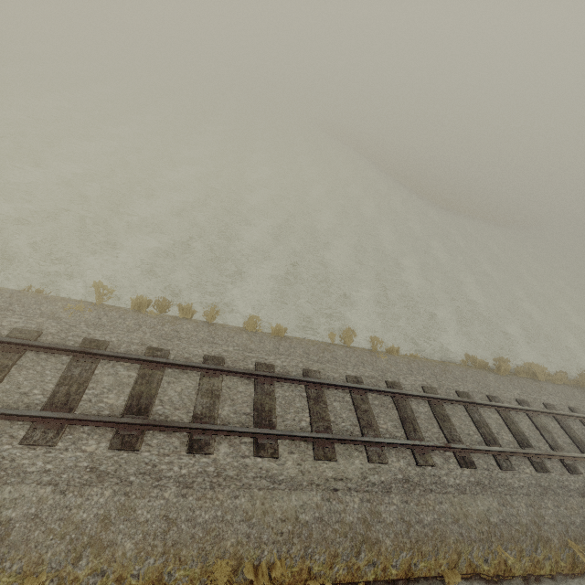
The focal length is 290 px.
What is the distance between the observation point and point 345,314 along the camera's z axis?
13016 mm

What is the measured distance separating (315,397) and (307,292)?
20.2ft

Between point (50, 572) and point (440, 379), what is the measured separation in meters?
10.9

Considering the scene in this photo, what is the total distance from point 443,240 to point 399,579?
2581cm

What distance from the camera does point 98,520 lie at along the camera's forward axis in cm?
491

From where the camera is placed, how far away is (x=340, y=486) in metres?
6.56

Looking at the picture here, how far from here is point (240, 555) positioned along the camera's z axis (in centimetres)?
527

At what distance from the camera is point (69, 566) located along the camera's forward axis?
4.56 m

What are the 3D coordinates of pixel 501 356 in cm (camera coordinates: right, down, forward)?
(1047, 318, 1466)

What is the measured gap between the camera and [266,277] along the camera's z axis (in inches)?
522

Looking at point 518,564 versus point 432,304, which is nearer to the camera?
point 518,564

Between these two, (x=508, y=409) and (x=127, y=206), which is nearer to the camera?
(x=508, y=409)

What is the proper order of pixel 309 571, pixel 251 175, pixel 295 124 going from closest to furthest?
pixel 309 571
pixel 251 175
pixel 295 124

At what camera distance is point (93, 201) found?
13680mm

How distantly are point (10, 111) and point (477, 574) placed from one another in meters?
30.2

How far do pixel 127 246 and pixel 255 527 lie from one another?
10.8 meters

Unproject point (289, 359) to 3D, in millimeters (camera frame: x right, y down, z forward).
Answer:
(-96, 2024, 8812)

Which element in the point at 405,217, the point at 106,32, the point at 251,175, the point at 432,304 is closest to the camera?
the point at 432,304

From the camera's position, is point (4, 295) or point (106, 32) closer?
point (4, 295)

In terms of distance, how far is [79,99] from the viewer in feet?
78.1
